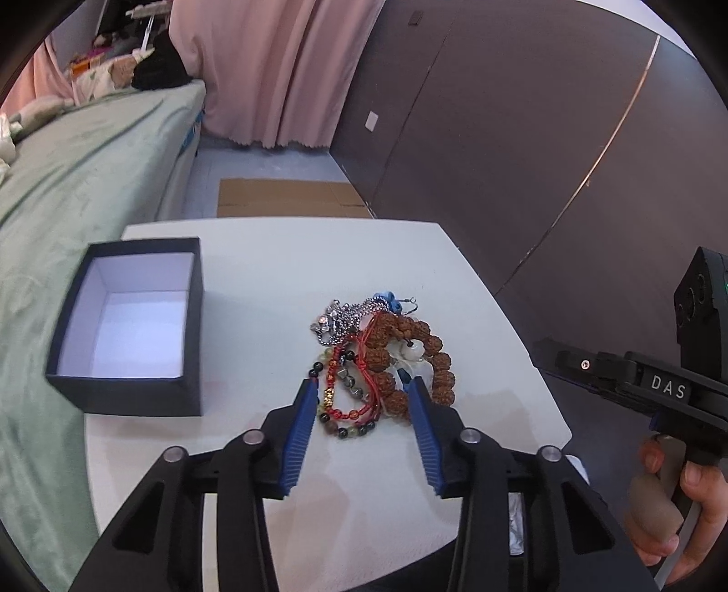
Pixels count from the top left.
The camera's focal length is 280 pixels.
Out of the open black box near [129, 321] and the white table near [272, 273], which is closer in?
I'd say the open black box.
how far is point [213, 113] from the dark wall panel near [523, 136] in real life
Roughly is fine.
148 centimetres or so.
What's the distance from my viewpoint to point [327, 147]? Roughly is fine.
It's 158 centimetres away.
What distance separates the dark wall panel near [523, 136] from the camera? Roughly is fine.
It's 54 centimetres away.
